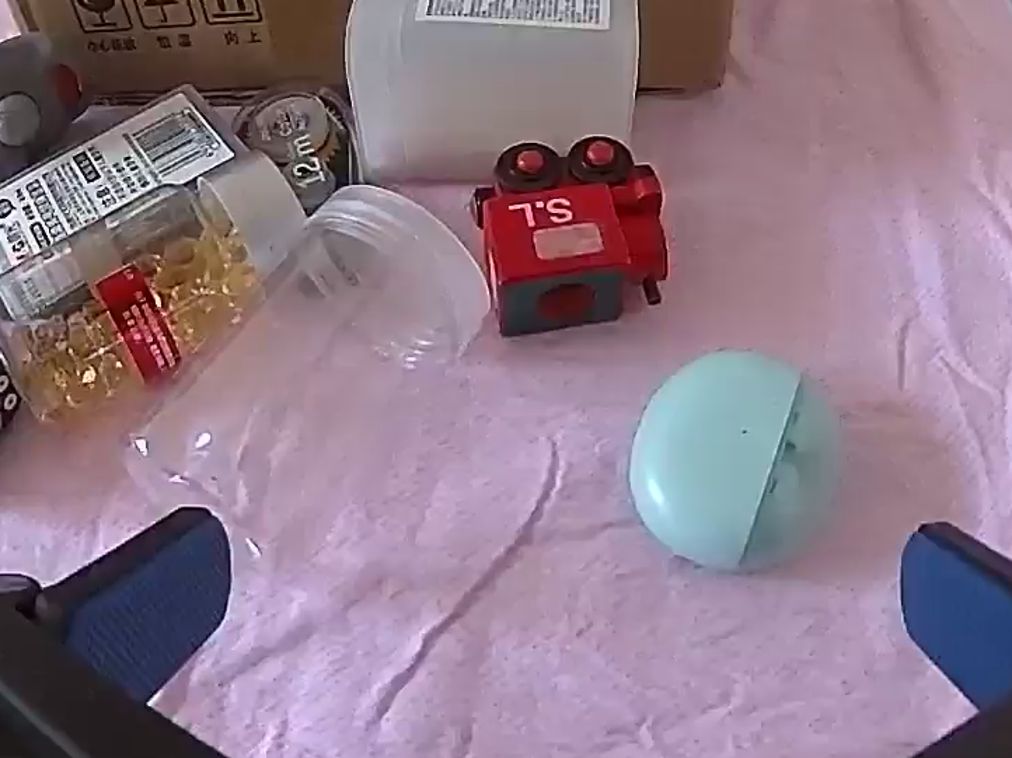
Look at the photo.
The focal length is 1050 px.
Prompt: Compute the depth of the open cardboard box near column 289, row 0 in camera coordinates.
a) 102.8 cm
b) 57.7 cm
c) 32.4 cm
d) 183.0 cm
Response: c

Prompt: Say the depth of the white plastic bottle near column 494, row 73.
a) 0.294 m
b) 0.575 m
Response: a

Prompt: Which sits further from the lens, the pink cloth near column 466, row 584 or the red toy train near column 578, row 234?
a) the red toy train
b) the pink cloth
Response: a

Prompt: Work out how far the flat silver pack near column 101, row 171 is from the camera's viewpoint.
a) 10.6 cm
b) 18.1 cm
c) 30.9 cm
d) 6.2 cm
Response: c

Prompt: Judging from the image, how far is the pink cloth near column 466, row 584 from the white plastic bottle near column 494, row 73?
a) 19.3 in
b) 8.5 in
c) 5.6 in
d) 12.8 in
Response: c

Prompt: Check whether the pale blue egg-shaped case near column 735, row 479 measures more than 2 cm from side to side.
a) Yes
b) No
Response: a

